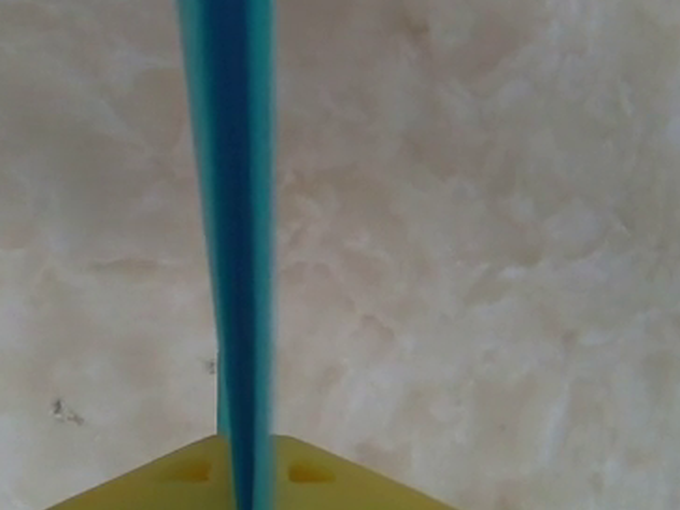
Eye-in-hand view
- Estimate the distance from the camera to point column 19, row 17. In centimetres, please. Return JSON.
- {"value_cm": 19.7}
- Range to point column 60, row 398 (centimetres)? Return JSON.
- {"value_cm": 21.6}
- Which is closer to where the photo was taken from, point column 552, row 163 or point column 60, row 66? Return JSON.
- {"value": "point column 60, row 66"}
- Looking at this photo, is point column 297, row 142 or point column 79, row 27 farther from where the picture was taken? Return JSON.
- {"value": "point column 297, row 142"}
- From where this photo was taken, how far away is point column 189, row 441 (centimetres)? Return JSON.
- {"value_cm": 24.6}
